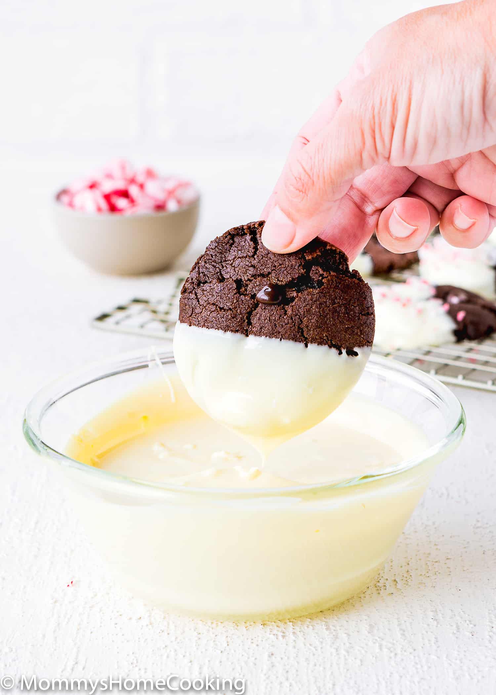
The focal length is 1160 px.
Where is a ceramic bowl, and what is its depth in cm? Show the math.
Pixel: (126, 237)
Edges: (60, 235), (190, 238)
Apparent size = sqrt((190 - 60)**2 + (238 - 235)**2) = 130 px
True size ~ 8.3 cm
Distance from the camera = focal length * true size / apparent size = 1160 * 8.3 / 130 = 74.1 cm
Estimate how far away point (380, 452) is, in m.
0.440
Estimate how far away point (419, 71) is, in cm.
37.5
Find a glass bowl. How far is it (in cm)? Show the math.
Pixel: (242, 524)
Edges: (72, 499), (412, 506)
Apparent size = sqrt((412 - 72)**2 + (506 - 499)**2) = 340 px
True size ~ 11.0 cm
Distance from the camera = focal length * true size / apparent size = 1160 * 11.0 / 340 = 37.5 cm
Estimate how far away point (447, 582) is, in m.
0.410
